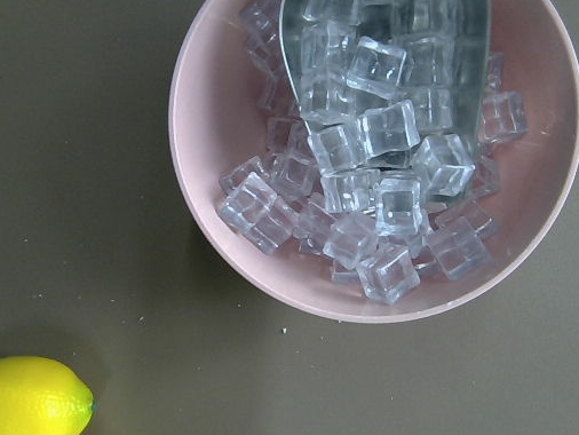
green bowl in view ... No
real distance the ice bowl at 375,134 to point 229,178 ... 9.0 cm
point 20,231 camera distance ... 36.9 cm
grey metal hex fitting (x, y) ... Not visible
